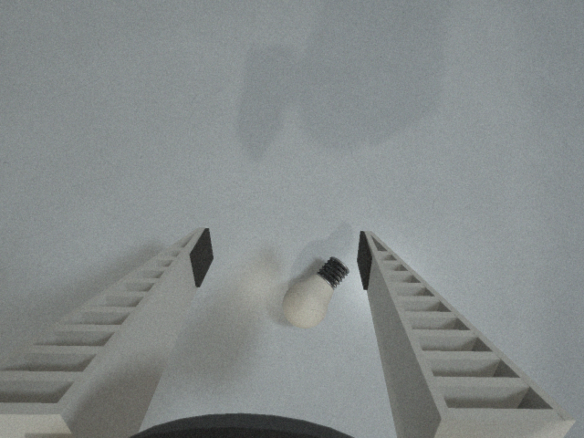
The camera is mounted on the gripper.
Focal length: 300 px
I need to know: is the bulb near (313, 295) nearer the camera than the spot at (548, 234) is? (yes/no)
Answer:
Yes.
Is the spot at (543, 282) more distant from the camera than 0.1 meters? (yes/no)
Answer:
Yes.
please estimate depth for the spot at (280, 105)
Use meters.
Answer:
0.24 meters.
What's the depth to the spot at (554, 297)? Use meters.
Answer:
0.24 meters.
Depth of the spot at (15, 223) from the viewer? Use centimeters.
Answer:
20 centimeters.
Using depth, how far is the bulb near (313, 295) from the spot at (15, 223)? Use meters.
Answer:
0.19 meters.
